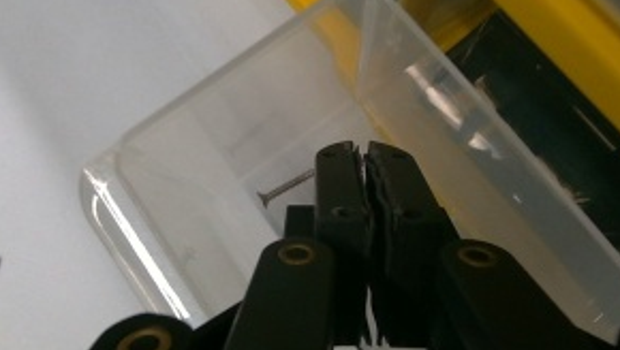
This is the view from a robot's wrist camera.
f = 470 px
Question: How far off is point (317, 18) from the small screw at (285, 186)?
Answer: approx. 10.3 cm

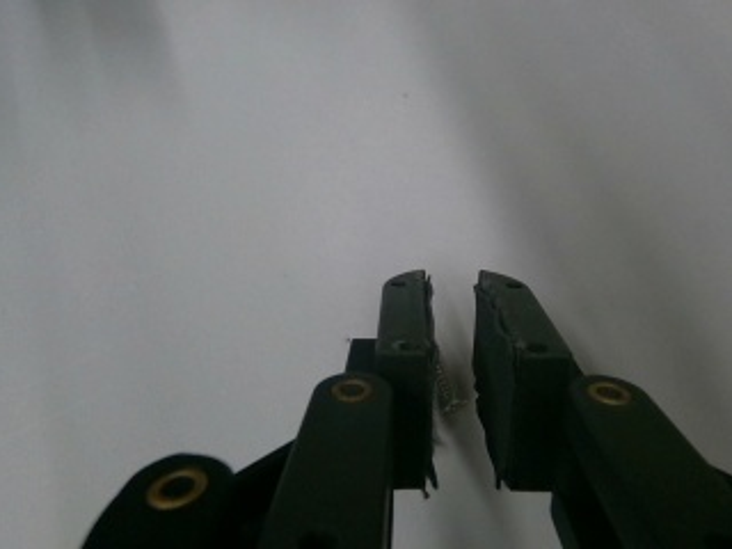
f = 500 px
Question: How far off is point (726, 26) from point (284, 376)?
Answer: approx. 15.6 cm

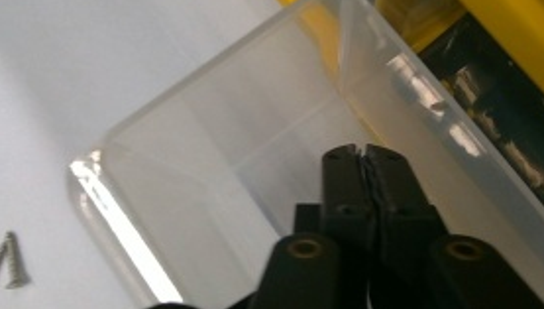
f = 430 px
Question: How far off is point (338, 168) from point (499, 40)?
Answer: approx. 4.3 cm

